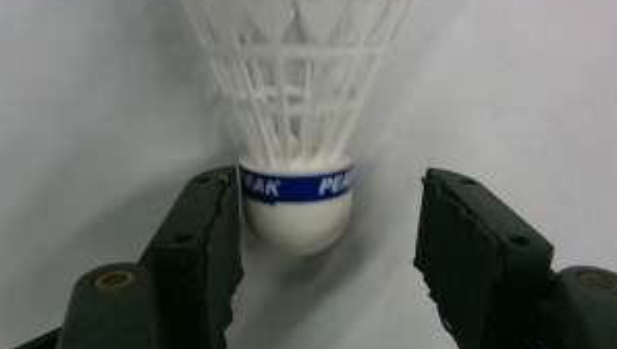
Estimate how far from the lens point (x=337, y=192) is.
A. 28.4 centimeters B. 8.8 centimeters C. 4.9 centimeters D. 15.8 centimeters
B. 8.8 centimeters

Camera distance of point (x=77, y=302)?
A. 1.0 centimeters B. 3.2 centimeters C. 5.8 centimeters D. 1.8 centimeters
C. 5.8 centimeters

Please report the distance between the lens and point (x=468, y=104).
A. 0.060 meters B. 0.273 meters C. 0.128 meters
C. 0.128 meters

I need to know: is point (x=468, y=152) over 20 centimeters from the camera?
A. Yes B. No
B. No

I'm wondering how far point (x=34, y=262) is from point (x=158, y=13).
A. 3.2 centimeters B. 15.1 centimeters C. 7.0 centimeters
C. 7.0 centimeters

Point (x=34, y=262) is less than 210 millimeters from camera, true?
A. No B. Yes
B. Yes

